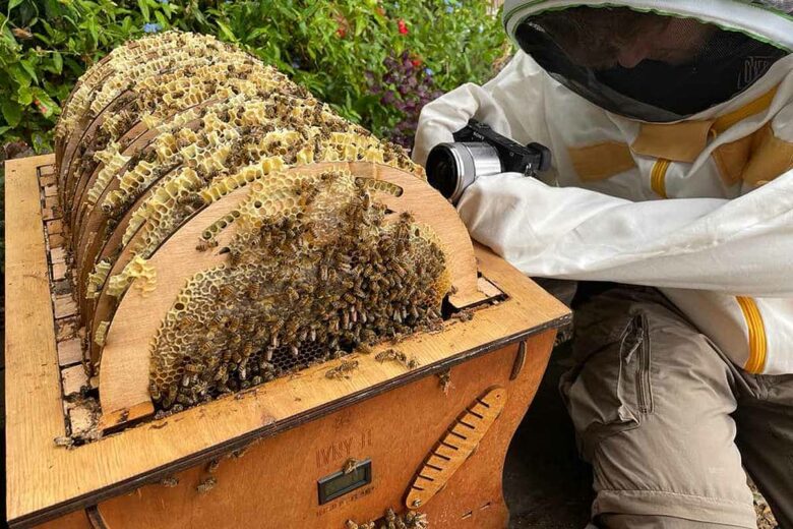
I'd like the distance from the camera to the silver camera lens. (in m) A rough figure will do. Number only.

0.80

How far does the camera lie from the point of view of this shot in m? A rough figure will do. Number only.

0.82

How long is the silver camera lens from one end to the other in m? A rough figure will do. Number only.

0.08

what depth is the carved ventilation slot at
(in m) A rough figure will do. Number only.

0.73

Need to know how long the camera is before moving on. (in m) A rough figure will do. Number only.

0.13

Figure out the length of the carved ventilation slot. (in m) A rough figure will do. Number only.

0.14

